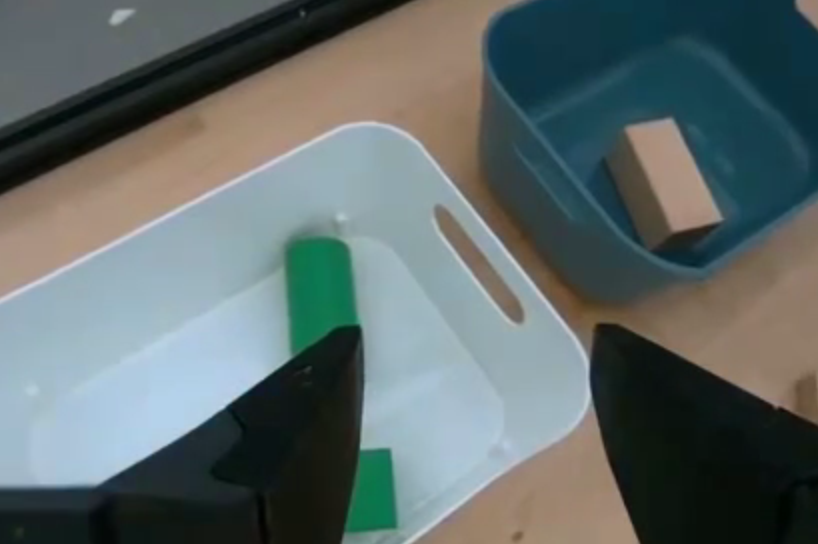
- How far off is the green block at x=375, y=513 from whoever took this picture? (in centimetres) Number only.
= 24.5
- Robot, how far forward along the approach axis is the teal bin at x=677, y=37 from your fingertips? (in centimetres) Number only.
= 31.4
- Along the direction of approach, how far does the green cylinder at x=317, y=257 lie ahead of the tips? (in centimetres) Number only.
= 17.5
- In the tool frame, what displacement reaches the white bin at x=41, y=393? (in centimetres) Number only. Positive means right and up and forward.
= -16.2, -8.8, +12.9
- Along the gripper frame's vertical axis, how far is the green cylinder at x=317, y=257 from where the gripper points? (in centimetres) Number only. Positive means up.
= -4.6
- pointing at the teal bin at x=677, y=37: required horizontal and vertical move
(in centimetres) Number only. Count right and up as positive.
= +14.8, +4.4
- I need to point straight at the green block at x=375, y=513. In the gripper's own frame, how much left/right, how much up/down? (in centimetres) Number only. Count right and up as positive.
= -2.5, -12.1
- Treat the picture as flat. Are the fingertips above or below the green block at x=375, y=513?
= above
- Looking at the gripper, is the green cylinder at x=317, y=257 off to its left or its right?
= left
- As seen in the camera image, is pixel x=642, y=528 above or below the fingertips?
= below
